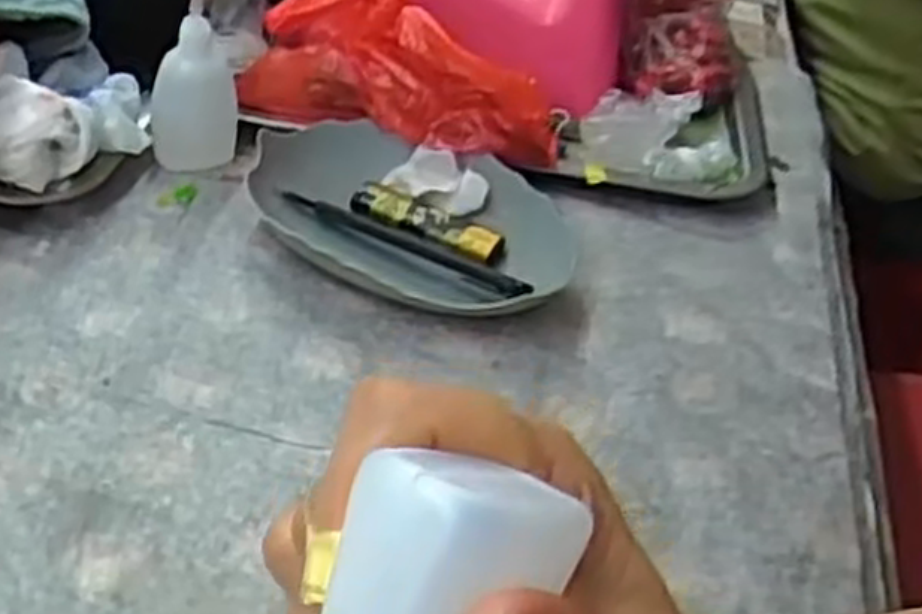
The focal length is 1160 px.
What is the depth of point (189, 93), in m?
0.602
